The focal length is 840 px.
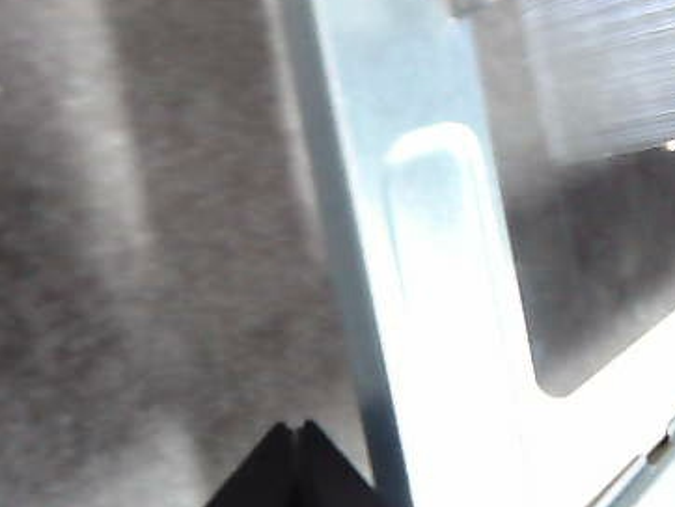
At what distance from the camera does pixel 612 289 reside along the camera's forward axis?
19.7cm

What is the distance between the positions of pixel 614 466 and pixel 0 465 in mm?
106

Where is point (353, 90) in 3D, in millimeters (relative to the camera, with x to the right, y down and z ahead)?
(2, -19, 100)

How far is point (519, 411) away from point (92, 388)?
62 mm

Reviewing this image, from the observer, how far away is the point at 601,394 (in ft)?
0.57

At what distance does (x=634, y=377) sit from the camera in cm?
18.1

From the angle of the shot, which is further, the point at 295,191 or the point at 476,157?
the point at 295,191

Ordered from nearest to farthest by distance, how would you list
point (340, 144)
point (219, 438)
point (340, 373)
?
point (340, 144) → point (219, 438) → point (340, 373)

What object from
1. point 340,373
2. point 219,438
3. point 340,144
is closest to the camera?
point 340,144

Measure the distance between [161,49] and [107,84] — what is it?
0.040 feet

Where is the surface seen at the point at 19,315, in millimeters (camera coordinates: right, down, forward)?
(-44, 9, 116)

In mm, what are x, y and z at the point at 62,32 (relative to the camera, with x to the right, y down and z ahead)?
(-40, -32, 120)

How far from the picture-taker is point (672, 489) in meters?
0.16

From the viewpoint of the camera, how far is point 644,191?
21.3 cm

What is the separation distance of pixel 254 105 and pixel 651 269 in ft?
0.38

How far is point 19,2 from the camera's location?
0.12 meters

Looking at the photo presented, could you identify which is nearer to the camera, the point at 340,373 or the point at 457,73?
the point at 457,73

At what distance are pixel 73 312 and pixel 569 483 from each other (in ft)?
0.29

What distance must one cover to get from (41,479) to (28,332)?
0.02m

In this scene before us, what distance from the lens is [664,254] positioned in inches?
8.49

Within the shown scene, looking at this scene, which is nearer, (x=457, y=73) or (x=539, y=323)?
(x=457, y=73)

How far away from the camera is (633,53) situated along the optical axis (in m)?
0.21

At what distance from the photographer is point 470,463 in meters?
0.11
